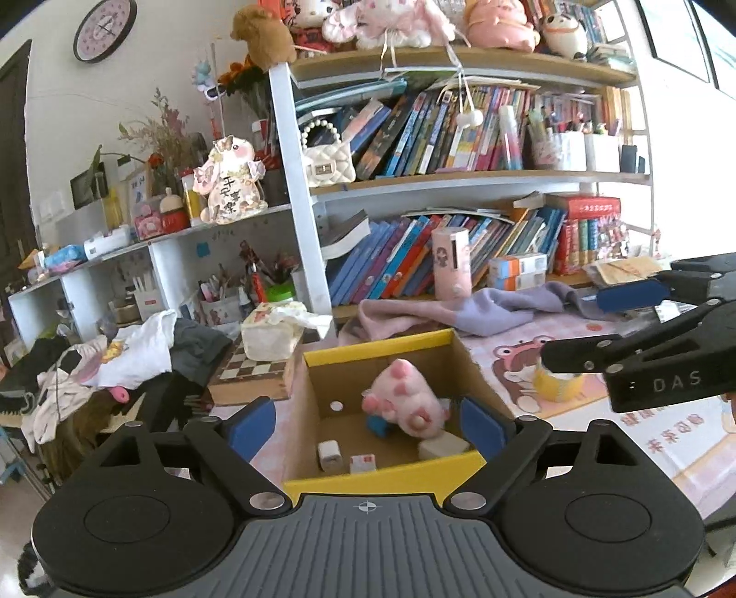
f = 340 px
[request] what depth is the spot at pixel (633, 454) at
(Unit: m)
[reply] It's 0.06 metres away.
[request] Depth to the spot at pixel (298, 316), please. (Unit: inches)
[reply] Maybe 23 inches.
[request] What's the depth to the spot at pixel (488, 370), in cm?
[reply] 56 centimetres or so.
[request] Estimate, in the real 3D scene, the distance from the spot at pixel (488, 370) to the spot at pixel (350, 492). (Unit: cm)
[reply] Just about 38 centimetres.
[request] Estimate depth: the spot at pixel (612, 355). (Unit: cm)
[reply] Depth: 12 centimetres.
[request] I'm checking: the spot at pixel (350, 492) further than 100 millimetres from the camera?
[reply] yes
